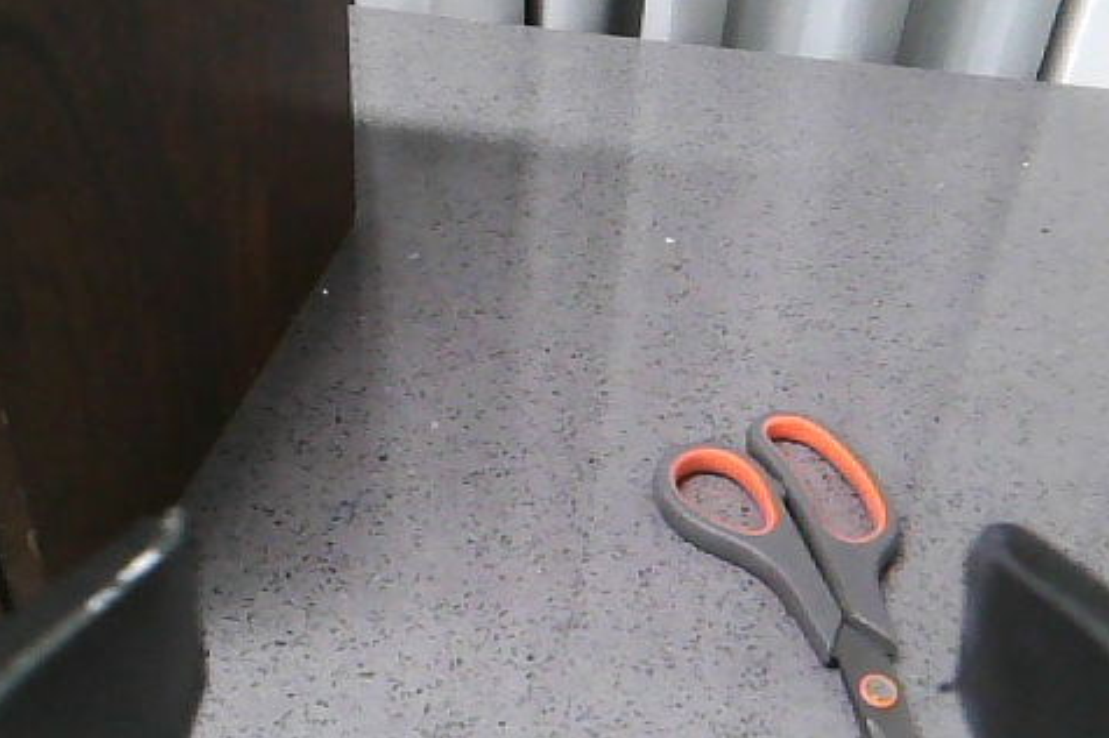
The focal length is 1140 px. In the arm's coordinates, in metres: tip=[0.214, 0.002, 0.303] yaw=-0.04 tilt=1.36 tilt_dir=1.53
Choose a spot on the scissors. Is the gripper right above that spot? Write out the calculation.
Scissors: pixel (825, 566)
Going straight down, the gripper lands: below the image
Offset right in the image ≈ 0.075 m
Offset up in the image ≈ 0.172 m
Image right, in the arm's axes = (cos(yaw), sin(yaw)) = (cos(-0.04), sin(-0.04)) = (0.999, -0.040)
Image up, in the arm's axes = (-sin(yaw), cos(yaw)) = (0.040, 0.999)
Move = offset right * image right + offset up * image up = 0.075 * (0.999, -0.040) + 0.172 * (0.040, 0.999) = (0.082, 0.169) m
Goal = tip + move = (0.214, 0.002) + (0.082, 0.169) = (0.296, 0.171) m
Length of the move = sqrt(0.082^2 + 0.169^2) = 0.188 m
Lined up (within 0.02 m)? 0.188 >= 0.02, so no
